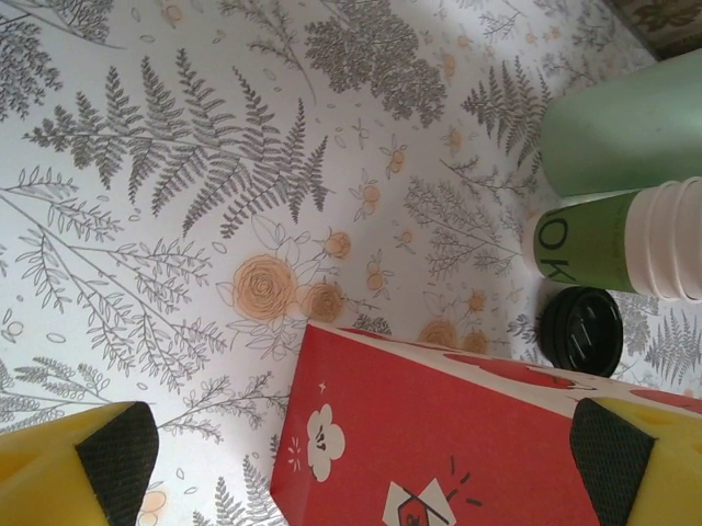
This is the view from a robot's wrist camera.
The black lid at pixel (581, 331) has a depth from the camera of 405 millimetres.
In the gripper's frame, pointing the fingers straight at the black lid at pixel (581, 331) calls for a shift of 214 millimetres right and 163 millimetres down.
